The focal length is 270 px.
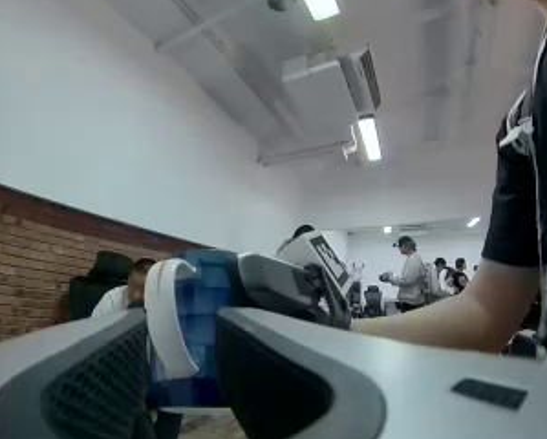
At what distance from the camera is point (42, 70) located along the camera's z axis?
1.02 meters

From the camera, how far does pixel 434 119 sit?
3414mm

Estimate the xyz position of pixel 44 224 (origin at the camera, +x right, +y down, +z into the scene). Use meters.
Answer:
(-1.281, 0.061, 1.218)

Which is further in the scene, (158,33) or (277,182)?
(277,182)

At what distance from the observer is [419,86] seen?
2.81 metres

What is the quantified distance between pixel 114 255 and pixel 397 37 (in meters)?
2.87

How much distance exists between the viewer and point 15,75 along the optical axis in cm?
88.1

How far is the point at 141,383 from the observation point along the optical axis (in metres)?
0.10

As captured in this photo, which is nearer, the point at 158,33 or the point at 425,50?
the point at 158,33

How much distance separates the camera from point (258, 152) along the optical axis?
3.80 metres

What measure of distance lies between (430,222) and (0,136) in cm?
496.6

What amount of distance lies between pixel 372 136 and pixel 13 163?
3.45 m

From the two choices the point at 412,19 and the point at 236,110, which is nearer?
the point at 412,19

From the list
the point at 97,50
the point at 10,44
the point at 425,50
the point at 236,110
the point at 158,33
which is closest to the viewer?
the point at 10,44

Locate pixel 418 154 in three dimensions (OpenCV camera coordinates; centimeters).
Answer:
(223.9, -92.6, 418.1)

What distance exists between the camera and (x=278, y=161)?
3.88 metres

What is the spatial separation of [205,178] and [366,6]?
2.04 metres

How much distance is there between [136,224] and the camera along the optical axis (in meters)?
1.77

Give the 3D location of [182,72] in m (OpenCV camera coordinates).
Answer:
(-0.779, -1.359, 2.206)

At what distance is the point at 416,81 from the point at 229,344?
133.86 inches

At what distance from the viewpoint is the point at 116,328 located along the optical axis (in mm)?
87

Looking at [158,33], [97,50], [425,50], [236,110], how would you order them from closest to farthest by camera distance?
[97,50] → [158,33] → [425,50] → [236,110]

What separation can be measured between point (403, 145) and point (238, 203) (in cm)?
266.6
